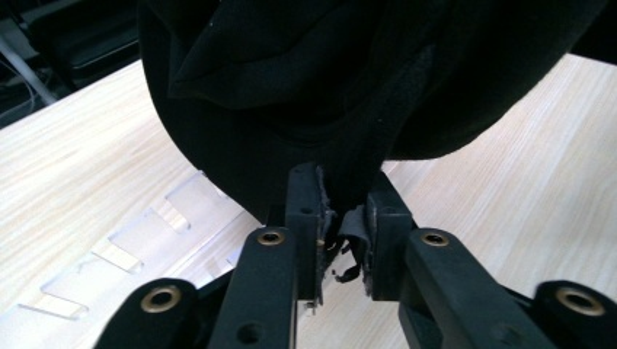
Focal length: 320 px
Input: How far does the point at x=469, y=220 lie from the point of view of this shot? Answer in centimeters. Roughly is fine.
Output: around 25 centimeters
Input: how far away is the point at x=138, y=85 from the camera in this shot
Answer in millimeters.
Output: around 405 millimeters
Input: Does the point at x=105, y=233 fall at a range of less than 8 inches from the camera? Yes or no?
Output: no
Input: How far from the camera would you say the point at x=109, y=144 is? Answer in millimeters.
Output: around 337 millimeters
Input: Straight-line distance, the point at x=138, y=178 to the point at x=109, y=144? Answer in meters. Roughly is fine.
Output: around 0.07 meters
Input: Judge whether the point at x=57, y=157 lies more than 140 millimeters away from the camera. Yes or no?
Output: yes
